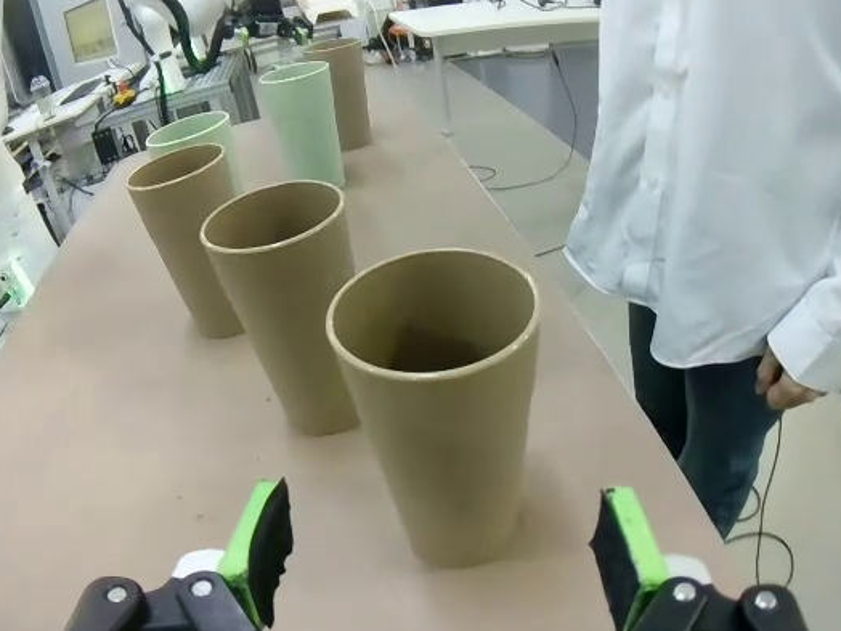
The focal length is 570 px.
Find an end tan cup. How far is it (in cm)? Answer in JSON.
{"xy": [432, 333], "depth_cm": 28.6}
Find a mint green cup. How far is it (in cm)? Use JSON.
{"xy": [297, 97], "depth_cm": 64.0}
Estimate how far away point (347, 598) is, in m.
0.294
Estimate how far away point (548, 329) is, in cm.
45.4
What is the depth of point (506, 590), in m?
0.285
